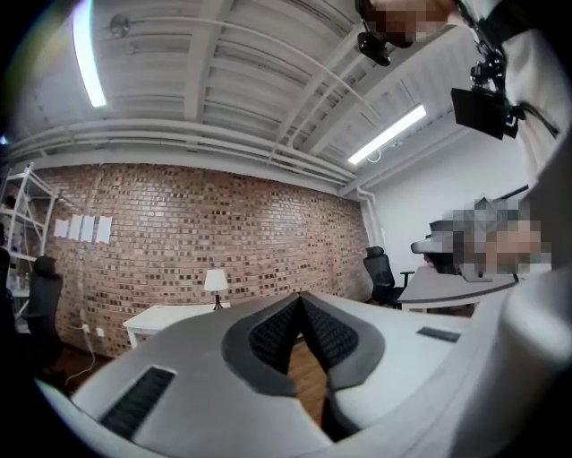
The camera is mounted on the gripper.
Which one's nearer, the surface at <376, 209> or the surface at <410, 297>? The surface at <410, 297>
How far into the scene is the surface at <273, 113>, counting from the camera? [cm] About 142 cm
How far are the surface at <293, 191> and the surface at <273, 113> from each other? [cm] About 118 cm
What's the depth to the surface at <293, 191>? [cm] About 213 cm
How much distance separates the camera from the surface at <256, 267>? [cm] About 155 cm
